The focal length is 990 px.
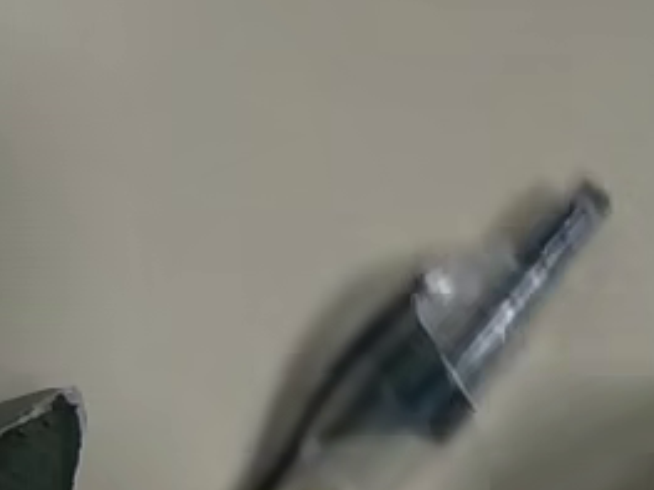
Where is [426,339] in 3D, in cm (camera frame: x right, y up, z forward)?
(1.2, -1.1, 11.3)

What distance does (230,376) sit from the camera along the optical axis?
114 mm

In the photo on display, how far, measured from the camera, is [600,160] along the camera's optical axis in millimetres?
115

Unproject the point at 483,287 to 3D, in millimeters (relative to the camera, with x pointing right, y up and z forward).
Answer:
(18, -5, 113)

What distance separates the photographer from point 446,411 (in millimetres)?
112

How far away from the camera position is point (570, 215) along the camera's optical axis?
0.114 meters

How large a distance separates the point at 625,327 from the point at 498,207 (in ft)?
0.065

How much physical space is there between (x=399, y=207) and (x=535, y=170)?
0.054 ft

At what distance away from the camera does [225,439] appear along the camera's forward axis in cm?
11.3

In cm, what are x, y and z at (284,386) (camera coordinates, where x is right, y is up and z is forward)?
(-0.5, -1.6, 11.3)

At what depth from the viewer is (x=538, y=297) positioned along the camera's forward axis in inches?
4.44

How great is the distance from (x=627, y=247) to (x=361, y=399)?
0.115 ft

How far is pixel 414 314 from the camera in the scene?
11.4 centimetres

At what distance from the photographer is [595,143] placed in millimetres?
115

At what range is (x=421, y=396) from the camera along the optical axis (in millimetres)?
112

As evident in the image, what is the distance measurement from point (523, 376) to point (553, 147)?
0.089ft
